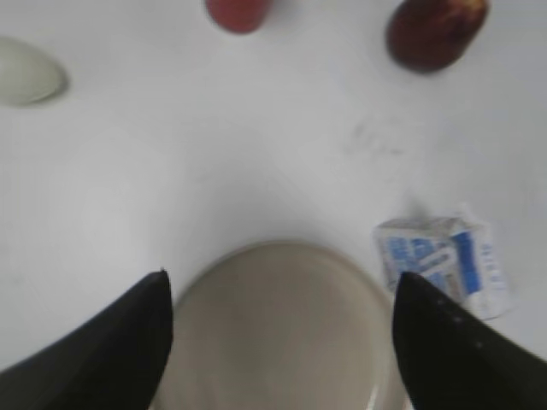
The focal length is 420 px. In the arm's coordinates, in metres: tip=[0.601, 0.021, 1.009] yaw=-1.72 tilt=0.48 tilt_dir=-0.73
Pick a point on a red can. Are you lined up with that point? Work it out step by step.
Red can: at (240, 16)
Going straight down, the gripper lands at: (199, 237)
Gap right in the image ≈ 0.027 m
Gap up in the image ≈ 0.175 m
Image right, in the arm's axes = (cos(yaw), sin(yaw)) = (cos(-1.72), sin(-1.72)) = (-0.149, -0.989)
Image up, in the arm's axes = (-sin(yaw), cos(yaw)) = (0.989, -0.149)
Move = gap right × image right + gap up × image up = 0.027 × (-0.149, -0.989) + 0.175 × (0.989, -0.149) = (0.169, -0.053) m
Goal = tip + move = (0.601, 0.021) + (0.169, -0.053) = (0.770, -0.032) m
Distance to move = √(0.169² + (-0.053)²) = 0.177 m
Lined up (within 0.02 m)? 0.177 ≥ 0.02, so no
